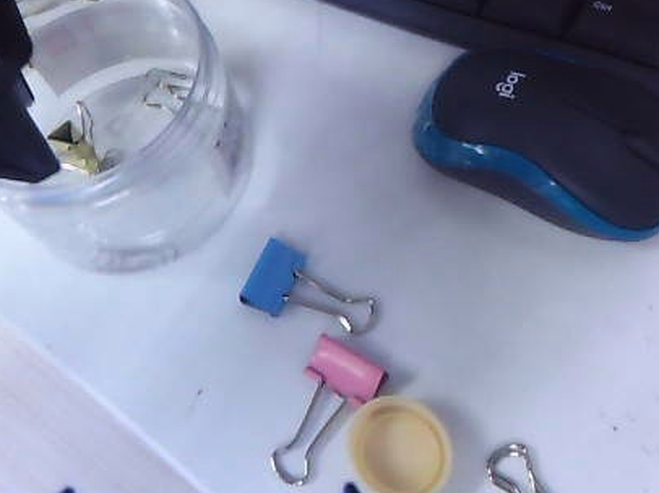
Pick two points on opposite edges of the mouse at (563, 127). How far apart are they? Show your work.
Real span ≈ 5.4 cm
Endpoints: (526, 210), (591, 68)
Span in the image = √((591 − 526)² + (210 − 68)²) = 156 px
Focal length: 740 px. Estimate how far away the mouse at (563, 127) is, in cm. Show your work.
Depth = focal length × real span ÷ span in the image = 740 × 5.4 ÷ 156 = 25.6 cm
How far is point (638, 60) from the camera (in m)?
0.275
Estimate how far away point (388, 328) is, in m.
0.264
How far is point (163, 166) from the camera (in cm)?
25.1
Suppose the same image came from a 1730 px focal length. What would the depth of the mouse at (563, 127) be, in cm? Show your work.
Depth = focal length × real span ÷ span in the image = 1730 × 5.4 ÷ 156 = 59.9 cm
